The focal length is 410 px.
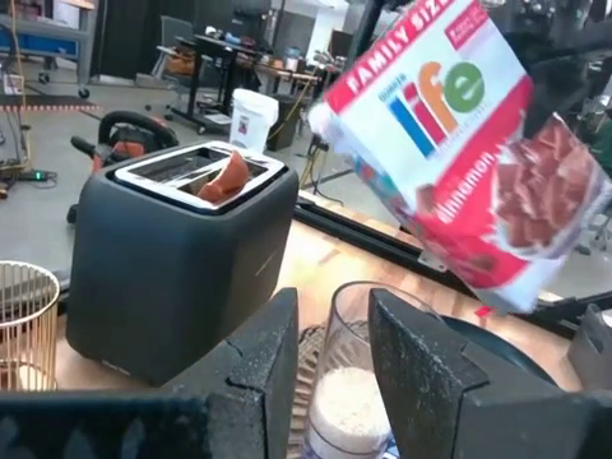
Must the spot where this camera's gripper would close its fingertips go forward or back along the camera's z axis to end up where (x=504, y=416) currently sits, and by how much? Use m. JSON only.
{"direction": "back", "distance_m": 0.061}

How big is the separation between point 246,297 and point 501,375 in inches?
13.83

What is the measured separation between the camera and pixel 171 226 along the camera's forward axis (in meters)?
0.299

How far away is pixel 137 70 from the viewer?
4947mm

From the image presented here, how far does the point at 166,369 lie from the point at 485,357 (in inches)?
12.63

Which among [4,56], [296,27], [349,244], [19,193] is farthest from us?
[296,27]

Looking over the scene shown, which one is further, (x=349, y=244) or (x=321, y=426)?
(x=349, y=244)

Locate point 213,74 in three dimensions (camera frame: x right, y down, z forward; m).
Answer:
(-1.108, -1.850, 4.909)

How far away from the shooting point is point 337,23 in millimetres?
4763

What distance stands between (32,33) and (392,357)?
15.433 feet

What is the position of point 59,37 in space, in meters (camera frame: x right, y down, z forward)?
(-2.357, -1.832, 3.864)

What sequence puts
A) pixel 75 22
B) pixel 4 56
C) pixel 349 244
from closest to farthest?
pixel 349 244 → pixel 4 56 → pixel 75 22

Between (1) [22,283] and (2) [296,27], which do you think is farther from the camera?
(2) [296,27]

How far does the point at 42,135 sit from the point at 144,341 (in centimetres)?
353.4

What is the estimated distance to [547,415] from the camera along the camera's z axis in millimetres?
42

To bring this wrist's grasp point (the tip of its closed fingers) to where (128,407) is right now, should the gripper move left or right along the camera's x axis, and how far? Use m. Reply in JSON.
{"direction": "left", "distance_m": 0.023}

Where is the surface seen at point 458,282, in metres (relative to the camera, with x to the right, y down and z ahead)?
(0.264, 0.092, 0.721)

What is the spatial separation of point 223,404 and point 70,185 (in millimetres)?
2929

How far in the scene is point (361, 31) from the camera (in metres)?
1.181

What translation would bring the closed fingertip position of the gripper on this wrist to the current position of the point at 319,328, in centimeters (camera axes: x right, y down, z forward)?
(0.8, 10.2, 40.1)

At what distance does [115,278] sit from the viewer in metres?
0.322

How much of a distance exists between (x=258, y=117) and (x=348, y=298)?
3395mm

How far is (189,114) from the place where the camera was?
453.7 cm

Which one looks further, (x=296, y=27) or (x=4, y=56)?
(x=296, y=27)

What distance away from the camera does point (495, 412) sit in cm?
5.1

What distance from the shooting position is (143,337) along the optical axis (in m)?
0.331

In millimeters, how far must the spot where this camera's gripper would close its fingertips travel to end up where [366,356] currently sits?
165
